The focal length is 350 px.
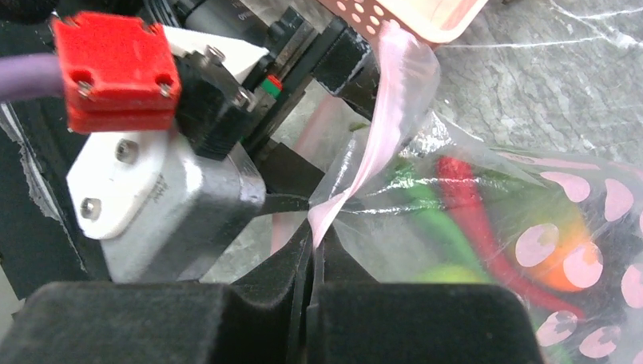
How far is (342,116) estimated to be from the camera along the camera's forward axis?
29.0 cm

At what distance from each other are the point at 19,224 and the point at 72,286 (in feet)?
1.021

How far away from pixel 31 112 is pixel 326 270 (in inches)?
11.89

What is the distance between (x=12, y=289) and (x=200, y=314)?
0.330 m

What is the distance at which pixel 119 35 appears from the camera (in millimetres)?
80

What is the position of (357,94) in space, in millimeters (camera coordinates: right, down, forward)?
(15, -37, 146)

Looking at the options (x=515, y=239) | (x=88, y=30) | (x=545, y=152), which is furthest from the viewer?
(x=545, y=152)

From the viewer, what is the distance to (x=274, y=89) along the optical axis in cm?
12.7

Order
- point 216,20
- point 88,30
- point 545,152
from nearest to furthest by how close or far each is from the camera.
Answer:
point 88,30 < point 216,20 < point 545,152

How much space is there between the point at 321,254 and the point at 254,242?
0.190 meters

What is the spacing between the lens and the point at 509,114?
300mm

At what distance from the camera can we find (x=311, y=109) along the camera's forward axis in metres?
0.289

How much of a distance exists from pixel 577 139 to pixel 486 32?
0.416ft

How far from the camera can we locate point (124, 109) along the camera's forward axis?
0.249ft

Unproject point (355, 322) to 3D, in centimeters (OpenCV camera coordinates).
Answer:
(0.3, 1.3, 3.1)

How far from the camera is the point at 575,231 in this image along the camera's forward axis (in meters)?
0.193

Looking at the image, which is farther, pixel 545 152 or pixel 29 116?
pixel 545 152

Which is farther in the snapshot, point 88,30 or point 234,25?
point 234,25

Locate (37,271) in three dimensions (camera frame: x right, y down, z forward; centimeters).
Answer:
(-21.6, 6.8, 26.6)

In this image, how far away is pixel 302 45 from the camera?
0.415 feet

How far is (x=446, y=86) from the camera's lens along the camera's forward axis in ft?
0.976

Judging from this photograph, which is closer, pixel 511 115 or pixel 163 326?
pixel 163 326

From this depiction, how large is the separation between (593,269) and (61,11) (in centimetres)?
30.1
